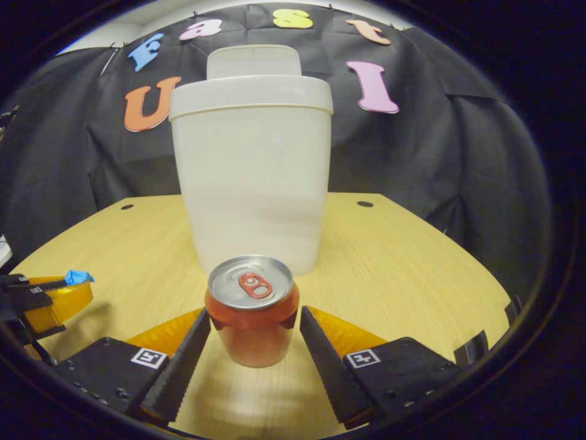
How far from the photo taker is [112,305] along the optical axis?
0.155m

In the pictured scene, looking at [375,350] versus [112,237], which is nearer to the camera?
[375,350]

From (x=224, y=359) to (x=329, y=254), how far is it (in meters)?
0.254

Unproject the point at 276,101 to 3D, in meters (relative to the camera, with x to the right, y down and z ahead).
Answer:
(-0.010, -0.142, 0.169)

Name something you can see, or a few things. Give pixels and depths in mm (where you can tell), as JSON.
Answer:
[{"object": "worktop", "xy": [402, 256], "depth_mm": 326}, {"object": "garbage bin", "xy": [252, 171], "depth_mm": 204}, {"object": "crumpled paper", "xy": [77, 277]}, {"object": "pop can", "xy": [252, 311], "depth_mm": 99}]

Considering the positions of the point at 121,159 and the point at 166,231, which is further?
the point at 121,159

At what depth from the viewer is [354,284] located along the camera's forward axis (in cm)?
26.2

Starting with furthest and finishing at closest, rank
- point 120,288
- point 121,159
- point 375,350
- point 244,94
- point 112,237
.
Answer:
1. point 121,159
2. point 112,237
3. point 120,288
4. point 244,94
5. point 375,350

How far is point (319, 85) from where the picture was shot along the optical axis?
169 mm

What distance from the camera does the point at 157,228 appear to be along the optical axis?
0.392 m

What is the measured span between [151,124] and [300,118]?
0.777 meters

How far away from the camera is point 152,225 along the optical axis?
408 mm

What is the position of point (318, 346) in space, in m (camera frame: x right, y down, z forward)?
(0.020, 0.086, 0.094)

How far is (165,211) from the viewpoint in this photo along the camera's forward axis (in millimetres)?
500

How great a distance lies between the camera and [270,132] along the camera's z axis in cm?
18.6

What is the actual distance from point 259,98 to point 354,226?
1.227ft

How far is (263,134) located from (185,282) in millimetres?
248

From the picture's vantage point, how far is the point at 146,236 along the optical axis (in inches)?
13.88
